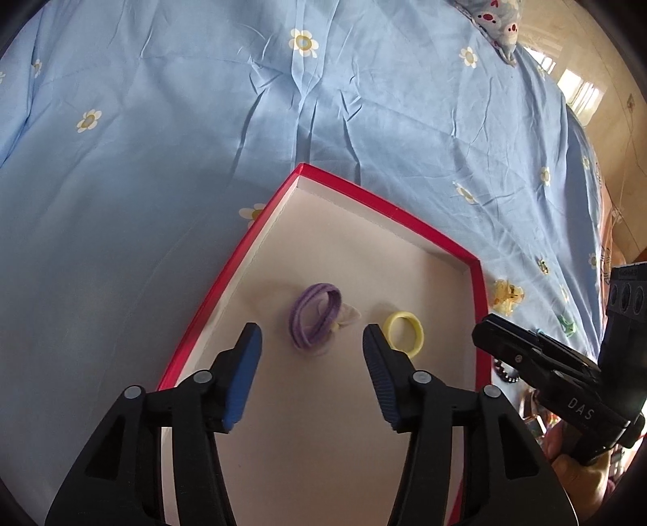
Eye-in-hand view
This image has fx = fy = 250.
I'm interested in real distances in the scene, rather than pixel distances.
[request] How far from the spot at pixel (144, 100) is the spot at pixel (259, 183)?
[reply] 23.1cm
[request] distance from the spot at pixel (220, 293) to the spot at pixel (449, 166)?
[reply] 39.0cm
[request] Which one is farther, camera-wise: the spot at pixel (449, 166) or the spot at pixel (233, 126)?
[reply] the spot at pixel (449, 166)
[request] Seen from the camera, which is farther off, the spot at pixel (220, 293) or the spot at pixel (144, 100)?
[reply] the spot at pixel (144, 100)
